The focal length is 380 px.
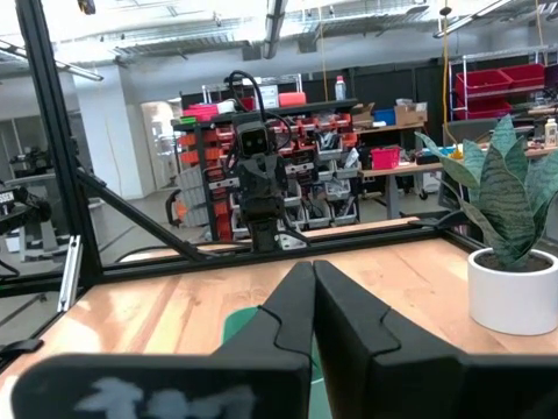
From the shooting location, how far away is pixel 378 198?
12.132ft

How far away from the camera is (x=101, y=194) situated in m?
0.719

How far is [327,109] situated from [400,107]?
5.319ft

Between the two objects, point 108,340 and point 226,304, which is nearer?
point 108,340

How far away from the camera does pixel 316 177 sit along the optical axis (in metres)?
2.274

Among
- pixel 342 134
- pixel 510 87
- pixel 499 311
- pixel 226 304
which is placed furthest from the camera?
pixel 510 87

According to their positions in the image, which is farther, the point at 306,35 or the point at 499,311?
the point at 306,35

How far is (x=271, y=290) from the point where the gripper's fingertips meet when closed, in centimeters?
52.7

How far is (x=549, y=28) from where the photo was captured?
4.474 m

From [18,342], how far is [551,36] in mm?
5812

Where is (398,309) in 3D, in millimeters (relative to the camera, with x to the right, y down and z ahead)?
(162, 136, 514)

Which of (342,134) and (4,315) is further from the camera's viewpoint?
(4,315)

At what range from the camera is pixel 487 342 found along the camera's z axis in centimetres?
41.9

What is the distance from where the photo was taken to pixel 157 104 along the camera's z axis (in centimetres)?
504.4

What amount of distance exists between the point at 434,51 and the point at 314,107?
3239 millimetres

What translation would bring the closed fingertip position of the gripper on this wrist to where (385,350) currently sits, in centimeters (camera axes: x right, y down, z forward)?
(0.7, 0.3, -5.1)

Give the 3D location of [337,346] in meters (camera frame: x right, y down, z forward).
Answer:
(0.012, 0.028, 0.076)

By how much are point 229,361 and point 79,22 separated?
16.344ft

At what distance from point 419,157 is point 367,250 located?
1.846 m

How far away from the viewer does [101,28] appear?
406.7 centimetres

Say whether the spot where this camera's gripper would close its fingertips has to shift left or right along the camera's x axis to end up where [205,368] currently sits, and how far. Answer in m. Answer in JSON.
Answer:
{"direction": "left", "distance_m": 0.016}

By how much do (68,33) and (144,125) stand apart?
1.362m

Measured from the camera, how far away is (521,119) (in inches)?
134.41

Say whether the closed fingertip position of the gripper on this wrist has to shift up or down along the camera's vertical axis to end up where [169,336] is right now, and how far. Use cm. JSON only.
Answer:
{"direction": "down", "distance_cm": 15.7}

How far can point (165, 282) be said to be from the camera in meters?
0.716

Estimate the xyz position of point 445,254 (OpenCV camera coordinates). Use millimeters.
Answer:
(299, 81, 678)

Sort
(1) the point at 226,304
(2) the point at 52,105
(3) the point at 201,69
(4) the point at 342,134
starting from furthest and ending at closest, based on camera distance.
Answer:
(3) the point at 201,69 → (4) the point at 342,134 → (2) the point at 52,105 → (1) the point at 226,304
